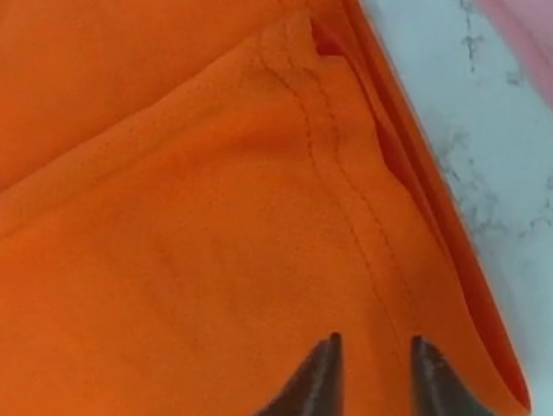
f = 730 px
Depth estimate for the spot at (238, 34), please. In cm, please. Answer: 18.5 centimeters
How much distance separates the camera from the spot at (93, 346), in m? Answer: 0.199 meters
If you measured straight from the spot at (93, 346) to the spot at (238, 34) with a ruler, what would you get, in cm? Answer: 9.0 centimeters
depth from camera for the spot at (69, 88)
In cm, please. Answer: 20.2 centimeters
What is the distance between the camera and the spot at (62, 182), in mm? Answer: 197 millimeters
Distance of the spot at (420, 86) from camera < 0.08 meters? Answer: No
